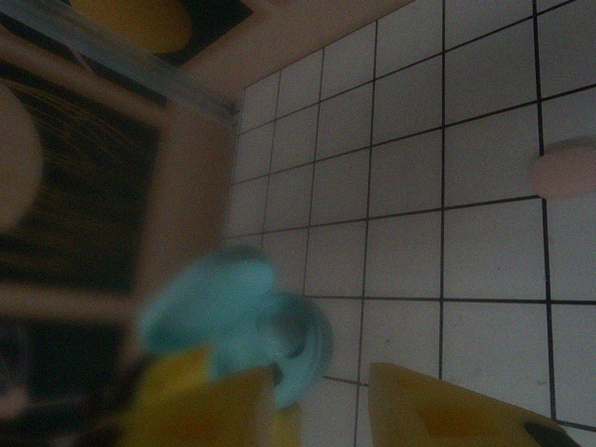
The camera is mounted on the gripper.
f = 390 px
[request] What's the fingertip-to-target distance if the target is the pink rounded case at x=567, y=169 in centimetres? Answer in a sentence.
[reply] I estimate 34.4 cm.
